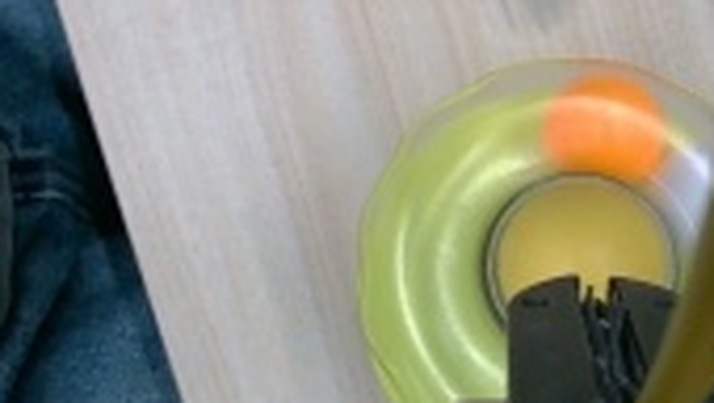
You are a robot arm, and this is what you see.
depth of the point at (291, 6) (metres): 0.26
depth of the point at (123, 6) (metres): 0.27
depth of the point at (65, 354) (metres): 0.32
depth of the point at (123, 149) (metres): 0.26
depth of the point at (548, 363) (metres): 0.09
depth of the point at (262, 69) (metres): 0.26
